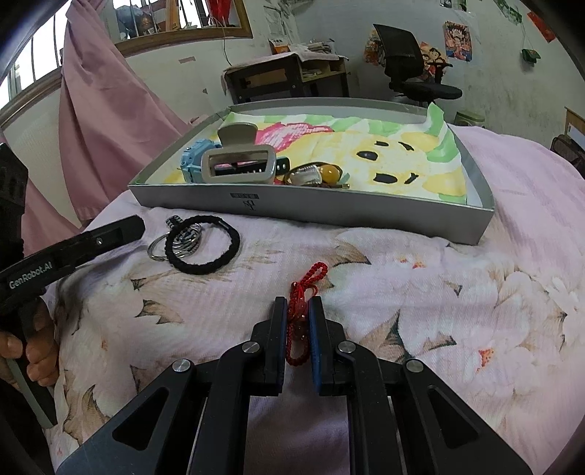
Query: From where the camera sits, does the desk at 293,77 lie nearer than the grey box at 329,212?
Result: No.
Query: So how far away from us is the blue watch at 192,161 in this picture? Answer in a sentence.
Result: The blue watch at 192,161 lies at roughly 194 millimetres from the camera.
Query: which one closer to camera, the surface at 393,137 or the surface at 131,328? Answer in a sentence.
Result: Between the surface at 393,137 and the surface at 131,328, the one closer to the camera is the surface at 131,328.
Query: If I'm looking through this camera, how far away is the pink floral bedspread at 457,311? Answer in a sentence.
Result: From the lens, the pink floral bedspread at 457,311 is about 87 millimetres away.
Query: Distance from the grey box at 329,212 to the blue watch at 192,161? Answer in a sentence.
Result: The actual distance between the blue watch at 192,161 and the grey box at 329,212 is close to 147 millimetres.
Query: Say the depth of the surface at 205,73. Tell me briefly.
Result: The surface at 205,73 is at a depth of 736 millimetres.
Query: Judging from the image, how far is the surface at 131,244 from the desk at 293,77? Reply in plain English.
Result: Straight-line distance, the surface at 131,244 to the desk at 293,77: 977 millimetres.
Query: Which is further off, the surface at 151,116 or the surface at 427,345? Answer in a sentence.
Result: Between the surface at 151,116 and the surface at 427,345, the more distant from the lens is the surface at 151,116.
